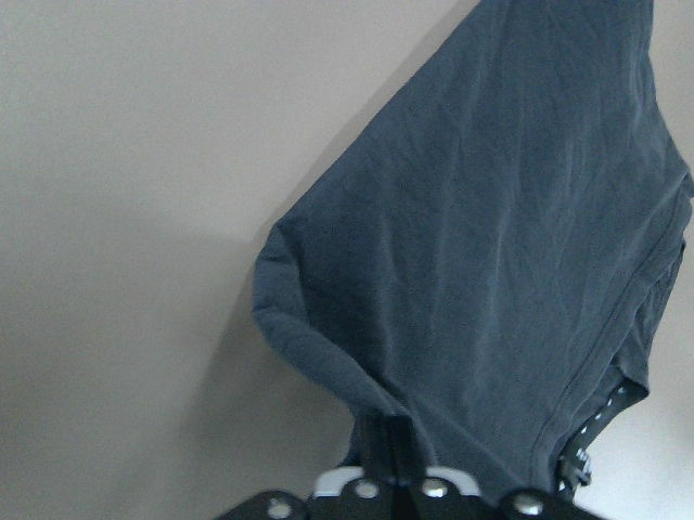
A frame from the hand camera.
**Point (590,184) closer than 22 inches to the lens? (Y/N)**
Y.

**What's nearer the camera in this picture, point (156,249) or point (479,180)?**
point (156,249)

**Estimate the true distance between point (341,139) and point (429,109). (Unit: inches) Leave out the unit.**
2.0

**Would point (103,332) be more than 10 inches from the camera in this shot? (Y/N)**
N.

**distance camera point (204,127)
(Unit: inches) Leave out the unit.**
8.0

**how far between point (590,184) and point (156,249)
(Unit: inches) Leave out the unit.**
11.5

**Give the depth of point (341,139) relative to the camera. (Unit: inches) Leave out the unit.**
9.2

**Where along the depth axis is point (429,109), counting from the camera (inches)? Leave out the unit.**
9.9

